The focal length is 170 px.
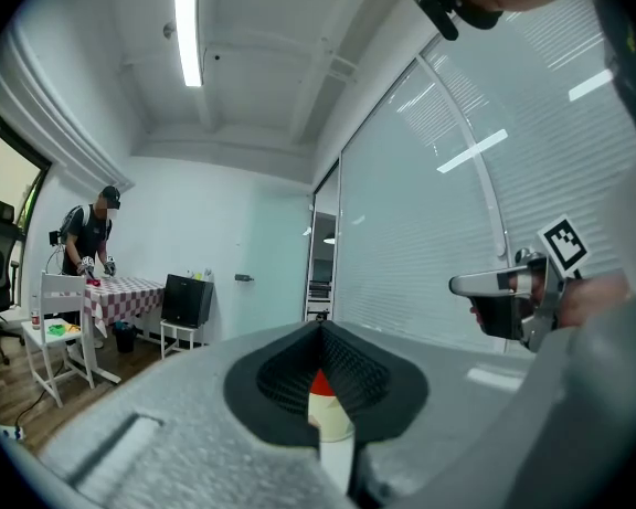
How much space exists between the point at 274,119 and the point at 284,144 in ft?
1.526

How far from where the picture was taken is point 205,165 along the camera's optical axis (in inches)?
77.96

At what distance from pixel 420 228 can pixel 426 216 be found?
5.5cm

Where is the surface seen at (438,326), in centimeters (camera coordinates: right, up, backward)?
(42.9, -26.4, -49.9)

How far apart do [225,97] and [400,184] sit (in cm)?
287.0

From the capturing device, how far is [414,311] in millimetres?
613

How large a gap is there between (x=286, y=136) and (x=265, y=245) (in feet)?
6.639

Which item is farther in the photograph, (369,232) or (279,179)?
(279,179)

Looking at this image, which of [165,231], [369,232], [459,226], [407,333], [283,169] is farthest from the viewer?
[283,169]

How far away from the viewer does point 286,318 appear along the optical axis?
210.3 cm

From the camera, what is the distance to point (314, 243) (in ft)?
7.640

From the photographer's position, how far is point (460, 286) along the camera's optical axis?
0.567ft

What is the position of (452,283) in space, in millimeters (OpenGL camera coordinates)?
(176, -41, -184)

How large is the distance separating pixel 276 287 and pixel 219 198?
1.439 metres

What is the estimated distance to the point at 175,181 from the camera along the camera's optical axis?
1.803 meters

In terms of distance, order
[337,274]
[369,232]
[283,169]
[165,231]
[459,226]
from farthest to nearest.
1. [283,169]
2. [165,231]
3. [337,274]
4. [369,232]
5. [459,226]

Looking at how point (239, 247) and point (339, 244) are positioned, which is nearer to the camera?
point (339, 244)

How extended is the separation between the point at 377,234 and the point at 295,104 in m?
2.550

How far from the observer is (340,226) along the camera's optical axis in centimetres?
136.7

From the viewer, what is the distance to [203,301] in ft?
5.140

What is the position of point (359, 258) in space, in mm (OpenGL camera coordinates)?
(266, -30, -1056)

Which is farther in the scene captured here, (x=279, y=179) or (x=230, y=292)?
(x=279, y=179)

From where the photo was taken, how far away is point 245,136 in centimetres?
227.2
